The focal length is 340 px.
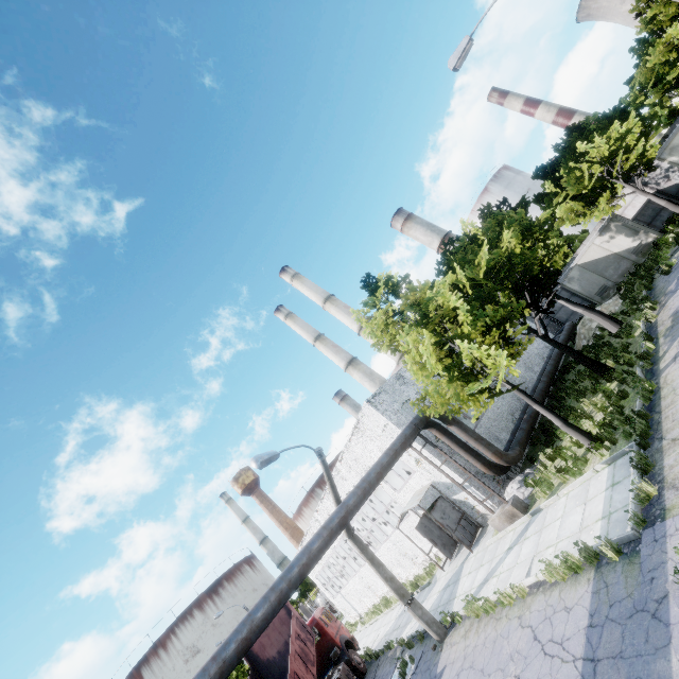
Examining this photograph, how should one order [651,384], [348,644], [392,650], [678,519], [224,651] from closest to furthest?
[678,519] → [224,651] → [651,384] → [392,650] → [348,644]

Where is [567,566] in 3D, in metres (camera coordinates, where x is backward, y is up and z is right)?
(-7.91, -5.27, 5.30)

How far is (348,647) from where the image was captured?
18.8 meters

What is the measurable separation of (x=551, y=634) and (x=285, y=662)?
49.2ft

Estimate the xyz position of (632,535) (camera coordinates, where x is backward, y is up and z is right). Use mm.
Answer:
(-6918, -3989, 5978)

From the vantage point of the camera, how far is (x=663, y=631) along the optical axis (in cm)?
517

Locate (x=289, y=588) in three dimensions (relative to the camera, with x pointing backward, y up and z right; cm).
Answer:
(-953, -698, -141)

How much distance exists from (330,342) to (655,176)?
36.1 metres

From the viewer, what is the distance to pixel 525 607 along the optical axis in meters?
8.83

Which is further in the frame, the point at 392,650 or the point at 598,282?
the point at 598,282

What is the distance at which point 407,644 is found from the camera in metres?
14.2

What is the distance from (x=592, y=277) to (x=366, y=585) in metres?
29.0

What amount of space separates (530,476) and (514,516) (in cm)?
237

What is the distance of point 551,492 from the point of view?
1205 cm

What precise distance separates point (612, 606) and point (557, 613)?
5.54 feet

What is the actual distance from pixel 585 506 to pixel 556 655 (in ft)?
13.2

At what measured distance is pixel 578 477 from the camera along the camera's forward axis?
10.9 m

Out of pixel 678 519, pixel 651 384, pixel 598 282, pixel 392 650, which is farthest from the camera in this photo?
pixel 598 282

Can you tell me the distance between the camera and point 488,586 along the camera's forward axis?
38.1 feet

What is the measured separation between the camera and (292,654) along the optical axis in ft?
47.2

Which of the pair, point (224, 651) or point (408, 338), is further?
point (408, 338)

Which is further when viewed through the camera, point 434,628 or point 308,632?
point 308,632

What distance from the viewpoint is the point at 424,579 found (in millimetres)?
19281
